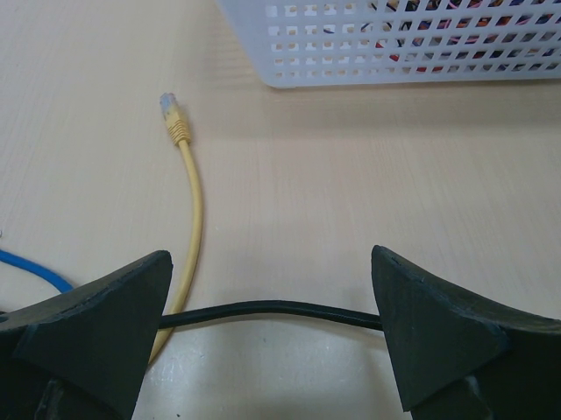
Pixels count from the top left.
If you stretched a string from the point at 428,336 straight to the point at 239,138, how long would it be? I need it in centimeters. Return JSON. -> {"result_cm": 18.9}
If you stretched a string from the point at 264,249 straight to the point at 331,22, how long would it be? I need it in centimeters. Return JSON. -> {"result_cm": 13.3}
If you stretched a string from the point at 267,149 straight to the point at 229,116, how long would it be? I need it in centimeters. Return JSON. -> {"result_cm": 4.3}
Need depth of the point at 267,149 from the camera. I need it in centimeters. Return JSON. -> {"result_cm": 24.0}
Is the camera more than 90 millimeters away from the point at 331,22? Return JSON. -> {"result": true}
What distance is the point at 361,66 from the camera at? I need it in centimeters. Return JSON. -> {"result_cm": 22.9}
